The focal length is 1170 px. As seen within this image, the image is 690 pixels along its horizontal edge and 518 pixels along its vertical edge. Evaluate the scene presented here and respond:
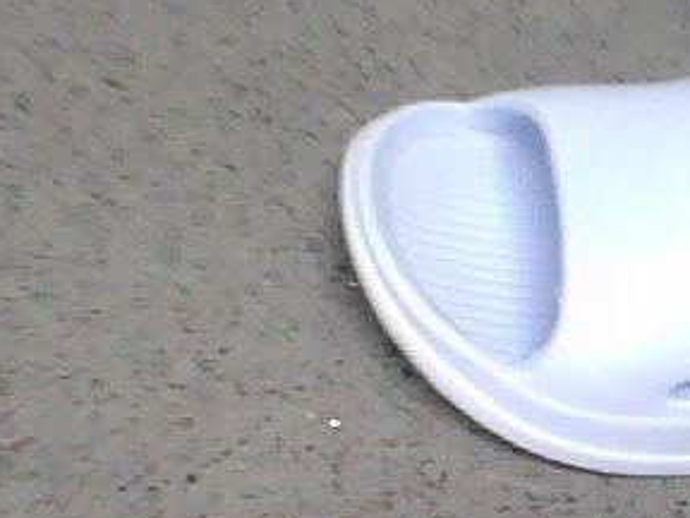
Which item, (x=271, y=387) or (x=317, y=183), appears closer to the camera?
(x=271, y=387)

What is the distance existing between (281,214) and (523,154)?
65mm

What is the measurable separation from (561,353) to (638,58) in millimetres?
133

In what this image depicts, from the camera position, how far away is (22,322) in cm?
28.3

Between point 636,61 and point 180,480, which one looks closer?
point 180,480

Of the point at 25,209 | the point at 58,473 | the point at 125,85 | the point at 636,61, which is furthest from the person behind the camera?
the point at 636,61

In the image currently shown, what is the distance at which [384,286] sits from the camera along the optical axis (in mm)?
275

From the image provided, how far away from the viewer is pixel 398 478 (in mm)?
276

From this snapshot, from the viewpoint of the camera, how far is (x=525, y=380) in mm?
264

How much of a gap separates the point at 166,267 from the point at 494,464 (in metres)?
0.094

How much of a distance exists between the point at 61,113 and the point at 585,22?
161mm

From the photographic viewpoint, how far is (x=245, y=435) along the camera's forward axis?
0.907 ft

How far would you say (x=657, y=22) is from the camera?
1.210ft

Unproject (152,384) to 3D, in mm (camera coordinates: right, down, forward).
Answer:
(-45, 30, 280)

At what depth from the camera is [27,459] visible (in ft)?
0.874

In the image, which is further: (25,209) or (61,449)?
(25,209)

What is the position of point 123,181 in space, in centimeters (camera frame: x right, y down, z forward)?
(-5.7, -2.0, 30.8)

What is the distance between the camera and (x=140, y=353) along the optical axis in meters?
0.283

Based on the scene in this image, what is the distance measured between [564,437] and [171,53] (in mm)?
153

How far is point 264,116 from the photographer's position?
32.6 centimetres

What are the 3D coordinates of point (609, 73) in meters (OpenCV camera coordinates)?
(0.081, -0.057, 0.354)

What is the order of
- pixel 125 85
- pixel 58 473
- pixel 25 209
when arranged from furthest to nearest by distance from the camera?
pixel 125 85 > pixel 25 209 > pixel 58 473
